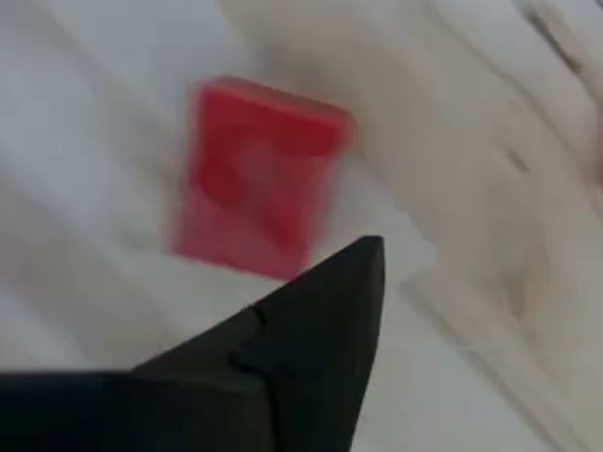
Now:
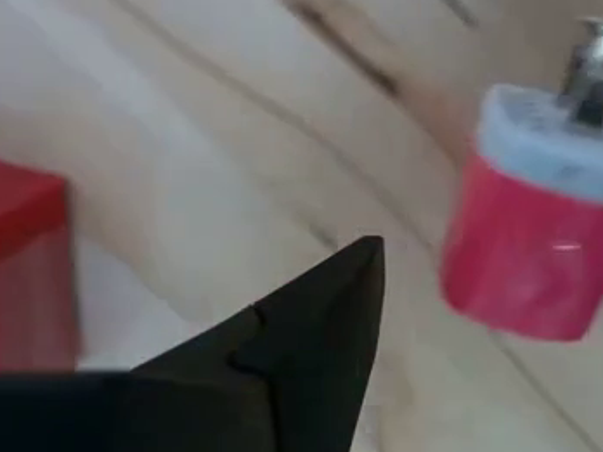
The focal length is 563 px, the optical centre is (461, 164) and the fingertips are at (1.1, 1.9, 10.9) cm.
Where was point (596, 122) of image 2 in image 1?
out of view
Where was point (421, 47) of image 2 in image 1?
[595, 46]
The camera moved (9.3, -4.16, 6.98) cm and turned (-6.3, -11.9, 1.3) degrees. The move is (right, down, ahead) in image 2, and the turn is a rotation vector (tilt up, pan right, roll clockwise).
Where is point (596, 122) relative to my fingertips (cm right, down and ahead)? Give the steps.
Match in image 1: out of view, so can't triangulate
Depth ≈ 9.4 cm
Right of the camera = (x - centre x) × depth / focal length = (596 - 461) × 9.4 / 563 = 2.3 cm
Down from the camera = (y - centre y) × depth / focal length = (122 - 164) × 9.4 / 563 = -0.7 cm
From the fingertips = (right, down, depth) - fingertips = (2.3, -0.7, 9.4) - (1.1, 1.9, 10.9) = (1.2, -2.6, -1.5) cm
Is that point where the fingertips would close? no
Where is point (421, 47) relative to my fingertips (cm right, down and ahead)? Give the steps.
Match in image 1: (595, 46)
Lens distortion: small
With the camera's turn undone = (595, 46) rotated by (6.3, 11.9, -1.3) degrees = (730, -37)
Shift in x = 730 - 421 = 309 px
Pixels from centre = 730 - 461 = 269 px
Depth = (focal length × move right - pixels from centre × move ahead) / shift = (563 × 9.3 - 269 × 6.98) / 309 = (5235.9 - 1877.62) / 309 = 3358.28 / 309 = 10.9 cm
Right of the camera = (x - centre x) × depth / focal length = (421 - 461) × 10.9 / 563 = -0.8 cm
Down from the camera = (y - centre y) × depth / focal length = (47 - 164) × 10.9 / 563 = -2.3 cm
From the fingertips = (right, down, depth) - fingertips = (-0.8, -2.3, 10.9) - (1.1, 1.9, 10.9) = (-1.9, -4.2, 0.0) cm
Is that point where the fingertips would close? no
